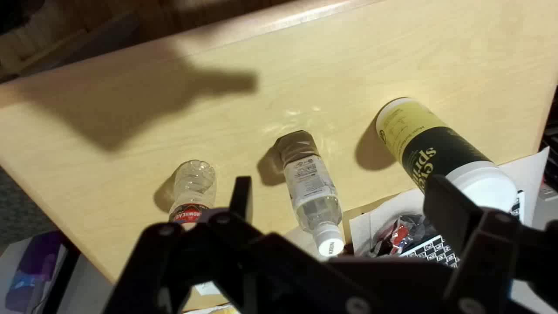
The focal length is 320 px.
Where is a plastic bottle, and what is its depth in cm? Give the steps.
Pixel: (193, 191)
Opposite edges: (173, 189), (215, 193)
Apparent size = sqrt((215 - 173)^2 + (193 - 189)^2) = 42 px
True size: about 6.1 cm
Depth = focal length * true size / apparent size = 320 * 6.1 / 42 = 46.5 cm
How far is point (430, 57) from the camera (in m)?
0.482
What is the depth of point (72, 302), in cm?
122.8
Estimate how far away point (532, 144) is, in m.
0.616
